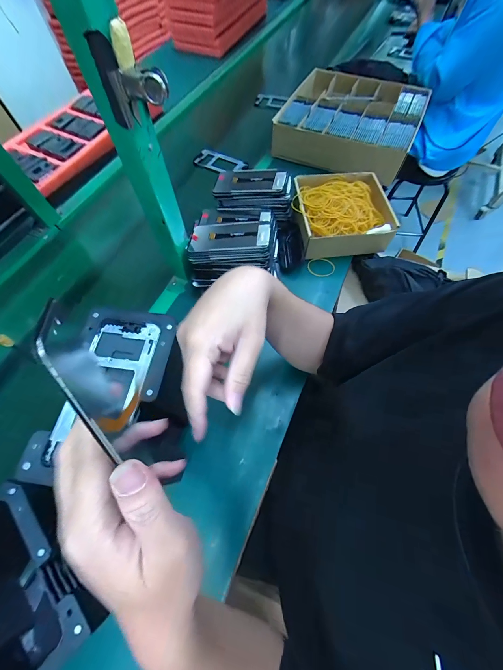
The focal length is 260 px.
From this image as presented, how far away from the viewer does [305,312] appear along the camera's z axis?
0.329m

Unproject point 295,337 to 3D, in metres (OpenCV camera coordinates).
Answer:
(0.058, 0.004, 0.338)

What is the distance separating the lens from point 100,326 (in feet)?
1.010

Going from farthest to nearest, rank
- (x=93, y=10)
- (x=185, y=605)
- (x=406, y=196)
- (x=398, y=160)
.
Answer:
(x=406, y=196) > (x=398, y=160) > (x=93, y=10) > (x=185, y=605)

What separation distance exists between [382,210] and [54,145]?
2.876 feet

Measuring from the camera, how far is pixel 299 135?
66.8 centimetres

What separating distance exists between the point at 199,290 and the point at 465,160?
1459 mm

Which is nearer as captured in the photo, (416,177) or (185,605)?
(185,605)

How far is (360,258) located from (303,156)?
36.4 cm

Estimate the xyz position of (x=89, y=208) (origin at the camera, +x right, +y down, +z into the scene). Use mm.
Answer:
(-451, -351, 716)

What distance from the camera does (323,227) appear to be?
54.6cm

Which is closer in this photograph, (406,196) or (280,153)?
(280,153)

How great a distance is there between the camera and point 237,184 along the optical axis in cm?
55.8

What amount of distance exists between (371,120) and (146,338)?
0.833 metres

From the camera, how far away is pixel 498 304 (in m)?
0.219

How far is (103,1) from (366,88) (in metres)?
0.891

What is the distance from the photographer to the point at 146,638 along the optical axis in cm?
15.3

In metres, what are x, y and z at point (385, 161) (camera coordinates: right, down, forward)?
(0.348, -0.449, 0.667)

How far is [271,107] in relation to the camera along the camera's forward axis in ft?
3.036

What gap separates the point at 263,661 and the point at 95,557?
19.6 centimetres

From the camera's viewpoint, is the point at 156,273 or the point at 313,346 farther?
the point at 156,273

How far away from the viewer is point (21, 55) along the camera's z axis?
1104mm

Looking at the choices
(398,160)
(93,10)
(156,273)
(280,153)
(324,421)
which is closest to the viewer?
(93,10)
